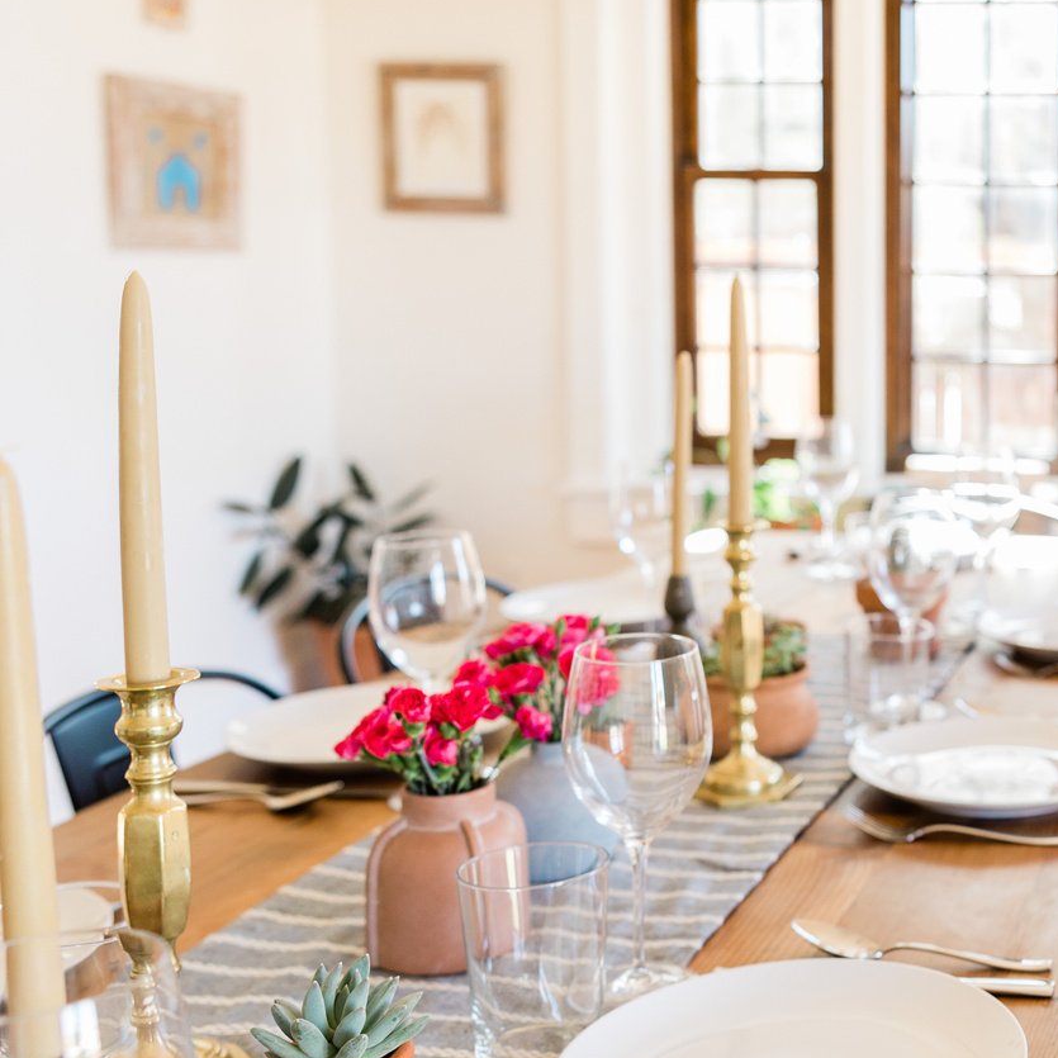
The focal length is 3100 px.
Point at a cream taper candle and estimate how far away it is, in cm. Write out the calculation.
Pixel: (142, 496)
Opposite edges: (133, 270), (146, 678)
Size in the image = √((146 - 133)² + (678 - 270)²) = 408 px
True size ≈ 20.3 cm
Depth = focal length × true size / size in the image = 3100 × 20.3 / 408 = 154.2 cm
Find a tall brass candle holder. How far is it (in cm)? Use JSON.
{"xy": [161, 888], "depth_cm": 162.0}
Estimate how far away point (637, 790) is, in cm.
182.8
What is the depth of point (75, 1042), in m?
1.220
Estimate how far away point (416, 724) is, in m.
1.867
